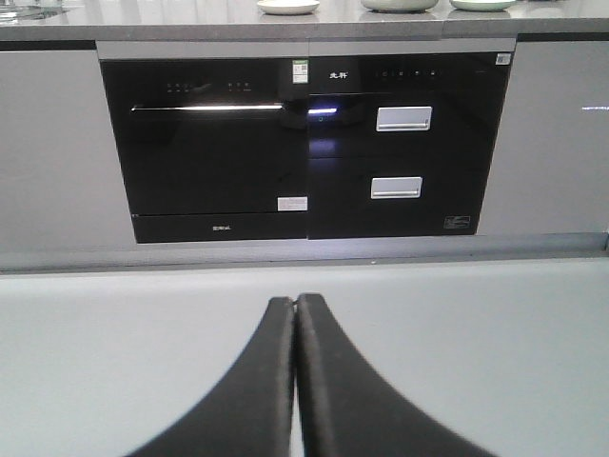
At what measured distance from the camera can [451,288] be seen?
1.562 m

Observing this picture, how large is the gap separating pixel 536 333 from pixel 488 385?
0.891 ft

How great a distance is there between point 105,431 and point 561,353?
118.1 centimetres

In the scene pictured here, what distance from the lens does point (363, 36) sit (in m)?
1.298

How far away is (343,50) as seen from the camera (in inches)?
52.01

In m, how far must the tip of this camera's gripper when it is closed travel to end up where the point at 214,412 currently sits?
0.051

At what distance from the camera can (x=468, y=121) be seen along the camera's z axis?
1440 millimetres

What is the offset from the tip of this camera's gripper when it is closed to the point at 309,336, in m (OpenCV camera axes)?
(0.003, -0.005, -0.025)

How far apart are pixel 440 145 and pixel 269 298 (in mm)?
720

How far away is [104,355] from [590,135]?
1.573m

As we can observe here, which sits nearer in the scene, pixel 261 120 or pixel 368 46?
pixel 368 46

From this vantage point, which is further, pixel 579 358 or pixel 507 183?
pixel 507 183

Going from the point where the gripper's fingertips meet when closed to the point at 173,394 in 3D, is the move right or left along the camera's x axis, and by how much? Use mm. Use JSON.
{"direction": "left", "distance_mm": 296}

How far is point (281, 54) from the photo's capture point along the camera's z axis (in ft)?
4.328

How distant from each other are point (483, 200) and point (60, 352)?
1.368m

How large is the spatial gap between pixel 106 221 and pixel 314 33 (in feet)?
2.896

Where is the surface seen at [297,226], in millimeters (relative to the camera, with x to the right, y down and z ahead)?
(17, 57, 1604)

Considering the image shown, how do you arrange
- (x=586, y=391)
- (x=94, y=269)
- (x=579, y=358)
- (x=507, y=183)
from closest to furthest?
(x=586, y=391), (x=579, y=358), (x=507, y=183), (x=94, y=269)

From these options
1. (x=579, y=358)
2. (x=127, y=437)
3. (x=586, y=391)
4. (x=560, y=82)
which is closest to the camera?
(x=127, y=437)

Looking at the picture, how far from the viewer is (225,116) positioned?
139.4 centimetres

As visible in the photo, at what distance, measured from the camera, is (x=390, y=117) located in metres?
1.423

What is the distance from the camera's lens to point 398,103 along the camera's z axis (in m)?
1.403

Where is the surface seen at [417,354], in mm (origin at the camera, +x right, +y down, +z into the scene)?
(341, 397, 1307)

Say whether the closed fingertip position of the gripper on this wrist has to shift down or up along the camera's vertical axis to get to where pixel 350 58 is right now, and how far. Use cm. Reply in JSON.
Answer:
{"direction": "up", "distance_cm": 45.2}

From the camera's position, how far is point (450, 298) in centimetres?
151.6

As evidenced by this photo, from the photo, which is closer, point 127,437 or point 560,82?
point 127,437

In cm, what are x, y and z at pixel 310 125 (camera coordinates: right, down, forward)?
(5.5, -25.2, 142.4)
